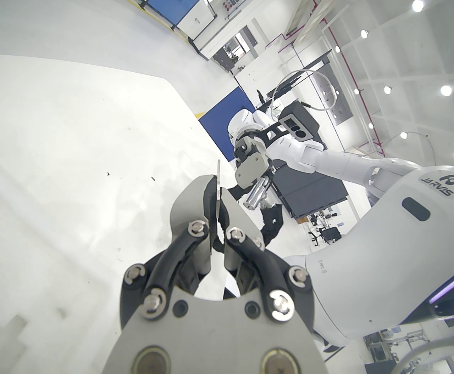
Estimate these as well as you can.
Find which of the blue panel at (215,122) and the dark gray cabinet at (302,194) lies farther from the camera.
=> The dark gray cabinet is further.
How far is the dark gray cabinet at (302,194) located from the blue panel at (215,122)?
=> roughly 374.1 cm
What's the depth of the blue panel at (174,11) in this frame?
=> I'd say 352.3 cm.
